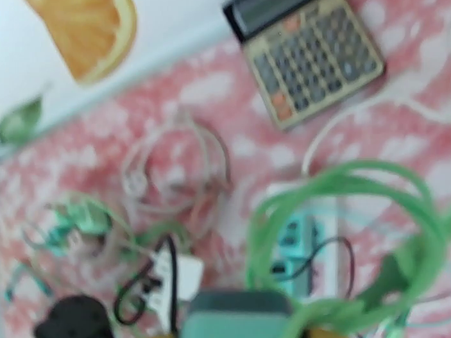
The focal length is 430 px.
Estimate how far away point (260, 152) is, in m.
0.51
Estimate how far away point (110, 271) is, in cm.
59.4
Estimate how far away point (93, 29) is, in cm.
56.5
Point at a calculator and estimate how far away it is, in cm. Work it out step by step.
Pixel: (307, 49)
Edges: (249, 67), (353, 10)
Span in the image = √((353 - 249)² + (67 - 10)²) = 119 px
True span ≈ 14.3 cm
Depth = focal length · true span / span in the image = 430 · 14.3 / 119 = 51.7 cm
